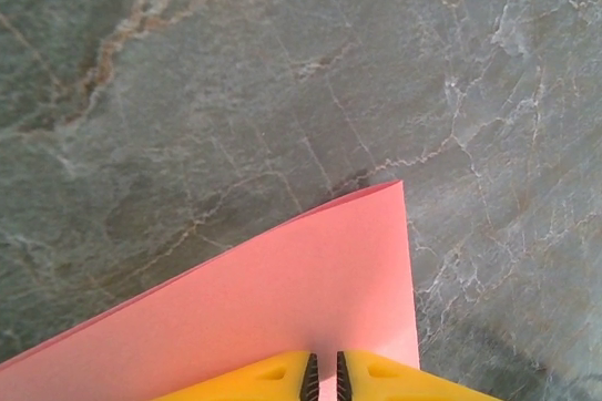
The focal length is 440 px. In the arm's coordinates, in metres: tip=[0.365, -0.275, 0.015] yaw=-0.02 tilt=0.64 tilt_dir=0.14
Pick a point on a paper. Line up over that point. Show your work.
Paper: pixel (320, 284)
Going straight down, the gripper lands at: (325, 368)
Gap right in the picture ~ 0.001 m
Gap up in the picture ~ 0.021 m
Picture right, in the arm's axes = (cos(yaw), sin(yaw)) = (cos(-0.02), sin(-0.02)) = (1.000, -0.020)
Picture up, in the arm's axes = (-sin(yaw), cos(yaw)) = (0.020, 1.000)
Move = gap right * picture right + gap up * picture up = 0.001 * (1.000, -0.020) + 0.021 * (0.020, 1.000) = (0.001, 0.021) m
Target = tip + move = (0.365, -0.275) + (0.001, 0.021) = (0.366, -0.254) m
Length of the move = sqrt(0.001**2 + 0.021**2) = 0.021 m
Already lined up (within 0.02 m)? 0.021 >= 0.02, so no
